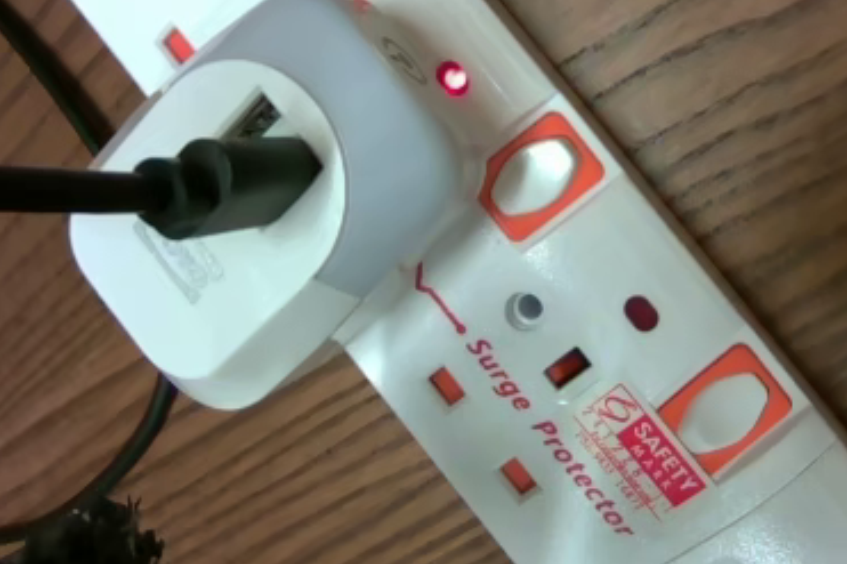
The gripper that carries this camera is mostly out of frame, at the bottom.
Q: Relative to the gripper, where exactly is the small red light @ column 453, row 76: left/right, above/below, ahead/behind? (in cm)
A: 1.4 left, 4.8 up and 6.5 forward
